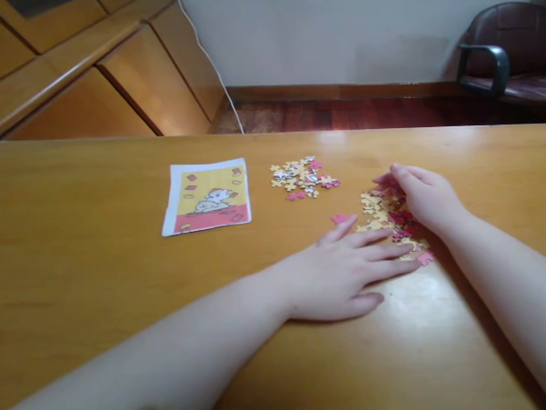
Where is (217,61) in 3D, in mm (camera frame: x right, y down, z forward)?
(-293, -988, 1455)

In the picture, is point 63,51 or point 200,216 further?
point 63,51

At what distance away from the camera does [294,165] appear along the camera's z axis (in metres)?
0.442

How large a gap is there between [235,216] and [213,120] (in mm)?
1341

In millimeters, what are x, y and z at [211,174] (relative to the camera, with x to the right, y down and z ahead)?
(-90, -64, 463)

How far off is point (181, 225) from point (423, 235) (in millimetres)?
309

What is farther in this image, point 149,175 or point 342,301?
point 149,175

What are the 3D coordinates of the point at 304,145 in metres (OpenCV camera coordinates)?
(0.052, -0.136, 0.479)

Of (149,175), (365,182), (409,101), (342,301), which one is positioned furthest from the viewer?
(409,101)

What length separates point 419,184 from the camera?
0.297 metres

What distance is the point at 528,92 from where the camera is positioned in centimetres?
89.9

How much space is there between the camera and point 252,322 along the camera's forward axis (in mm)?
266

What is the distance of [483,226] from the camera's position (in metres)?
0.263

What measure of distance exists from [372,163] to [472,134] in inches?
8.06

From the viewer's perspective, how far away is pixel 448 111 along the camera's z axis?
58.46 inches

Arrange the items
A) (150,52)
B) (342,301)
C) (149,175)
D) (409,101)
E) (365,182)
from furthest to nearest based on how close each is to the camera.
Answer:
1. (409,101)
2. (150,52)
3. (149,175)
4. (365,182)
5. (342,301)

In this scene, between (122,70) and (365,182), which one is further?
(122,70)

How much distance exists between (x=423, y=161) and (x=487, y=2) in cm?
159.8

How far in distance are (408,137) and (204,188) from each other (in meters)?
0.350

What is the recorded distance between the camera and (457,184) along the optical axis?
1.219 feet

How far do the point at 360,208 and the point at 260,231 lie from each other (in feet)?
0.442

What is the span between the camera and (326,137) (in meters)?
0.485

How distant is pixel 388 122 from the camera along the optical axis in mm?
1506
